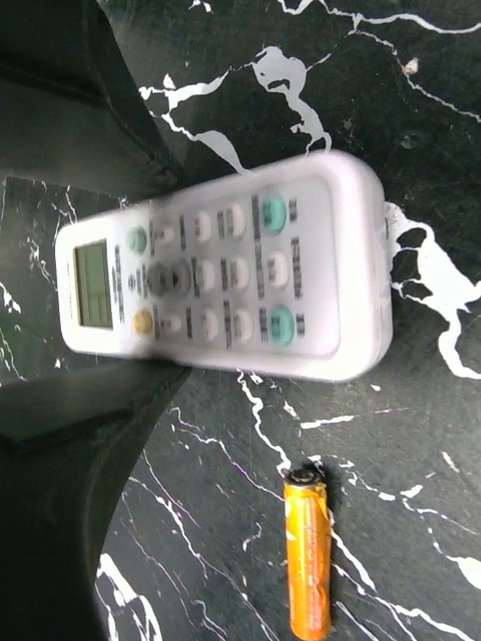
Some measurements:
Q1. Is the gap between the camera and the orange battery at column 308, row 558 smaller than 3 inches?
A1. No

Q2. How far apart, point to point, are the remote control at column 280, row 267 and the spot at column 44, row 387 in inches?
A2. 2.5 inches

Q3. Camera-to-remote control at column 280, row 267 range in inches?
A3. 3.8 inches

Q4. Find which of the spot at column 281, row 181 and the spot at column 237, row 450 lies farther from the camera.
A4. The spot at column 237, row 450

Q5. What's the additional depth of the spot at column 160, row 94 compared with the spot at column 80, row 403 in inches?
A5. 2.3 inches

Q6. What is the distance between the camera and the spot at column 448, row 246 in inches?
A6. 3.6 inches

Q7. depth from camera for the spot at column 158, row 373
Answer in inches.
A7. 4.7 inches

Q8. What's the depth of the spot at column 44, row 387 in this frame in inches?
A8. 4.1 inches

